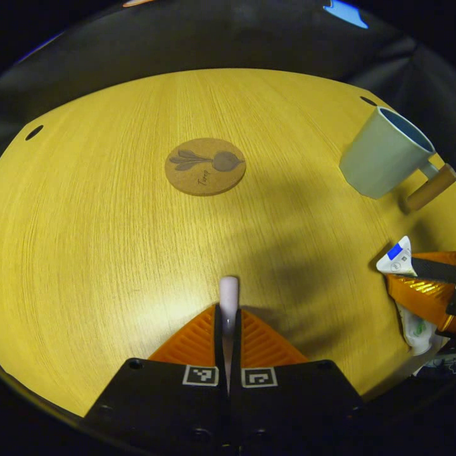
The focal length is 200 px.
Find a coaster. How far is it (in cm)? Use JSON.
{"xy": [204, 166], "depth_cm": 20.9}
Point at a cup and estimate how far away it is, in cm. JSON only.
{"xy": [390, 151], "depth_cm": 14.4}
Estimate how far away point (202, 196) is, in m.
0.200
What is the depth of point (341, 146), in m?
0.245
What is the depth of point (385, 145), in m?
0.144
